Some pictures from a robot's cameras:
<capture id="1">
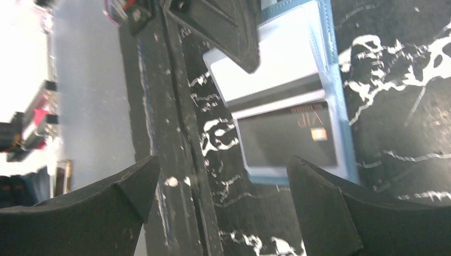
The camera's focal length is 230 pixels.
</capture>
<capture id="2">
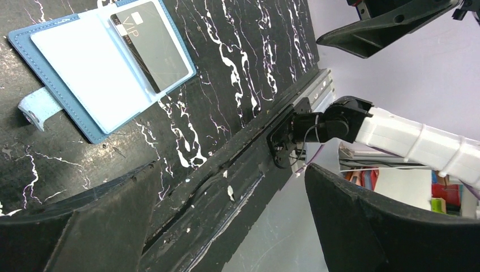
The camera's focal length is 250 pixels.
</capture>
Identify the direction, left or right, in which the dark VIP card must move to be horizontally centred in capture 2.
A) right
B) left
A)

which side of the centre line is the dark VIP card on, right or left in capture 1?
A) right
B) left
A)

